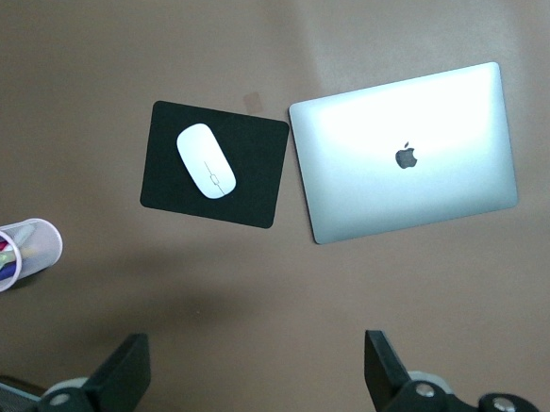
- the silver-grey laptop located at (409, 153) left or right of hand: right
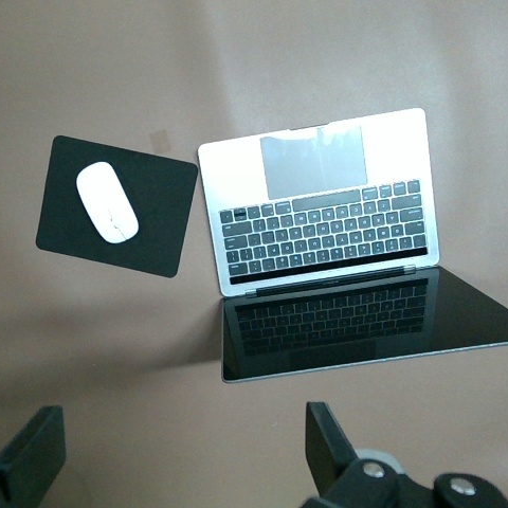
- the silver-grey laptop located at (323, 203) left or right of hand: right
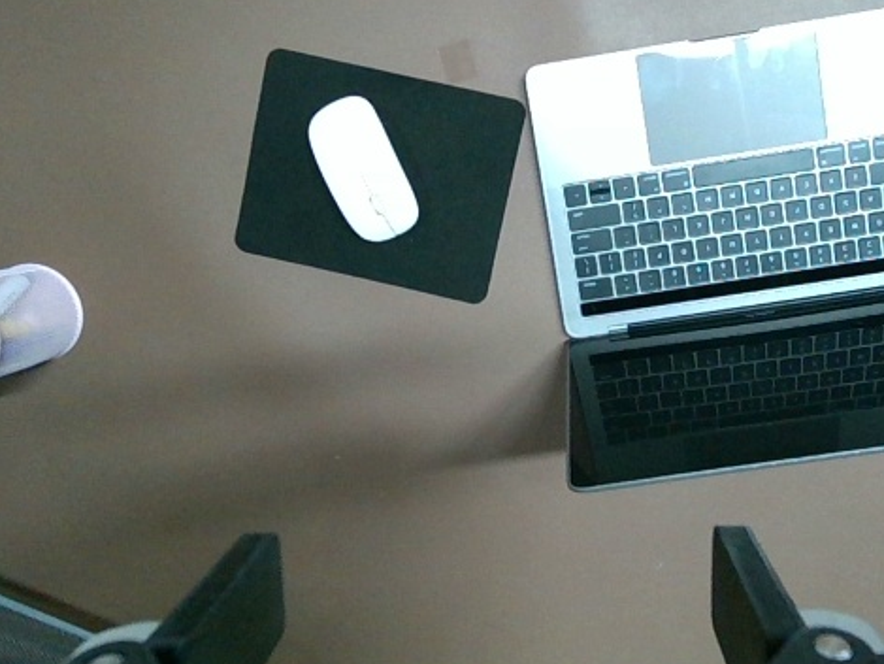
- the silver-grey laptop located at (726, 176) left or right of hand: right
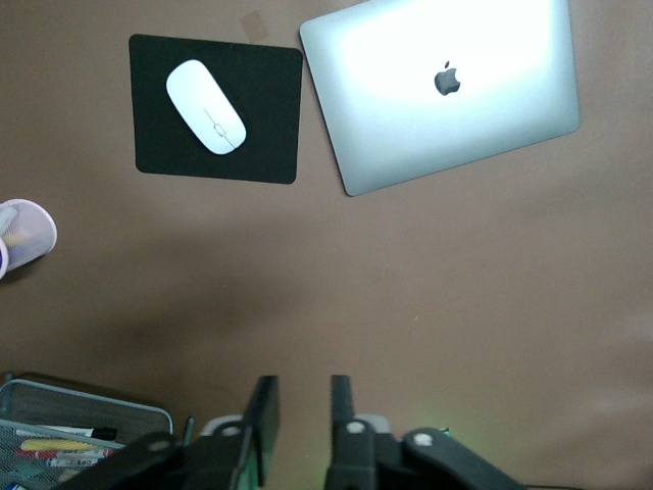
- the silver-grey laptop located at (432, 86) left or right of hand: right
